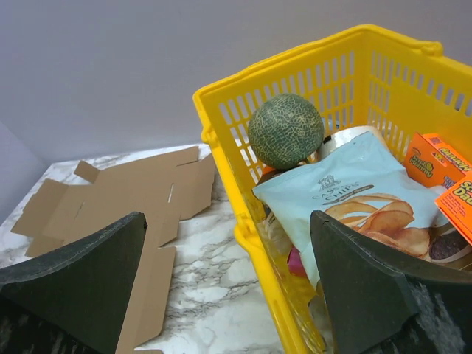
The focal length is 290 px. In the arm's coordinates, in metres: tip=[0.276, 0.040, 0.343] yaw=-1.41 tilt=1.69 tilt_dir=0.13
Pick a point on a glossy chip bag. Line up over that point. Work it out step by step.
Glossy chip bag: pixel (346, 195)
Where the gripper would land: (263, 293)
Error right in the picture ≈ 0.094 m
Error up in the picture ≈ 0.135 m
Picture right, in the arm's axes = (cos(yaw), sin(yaw)) = (cos(-1.41), sin(-1.41)) = (0.160, -0.987)
Picture up, in the arm's axes = (-sin(yaw), cos(yaw)) = (0.987, 0.160)
Move = error right * picture right + error up * picture up = 0.094 * (0.160, -0.987) + 0.135 * (0.987, 0.160) = (0.148, -0.071) m
Goal = tip + move = (0.276, 0.040) + (0.148, -0.071) = (0.424, -0.031) m
Distance to move = sqrt(0.148^2 + (-0.071)^2) = 0.164 m
Lined up already (within 0.02 m)? 0.164 >= 0.02, so no
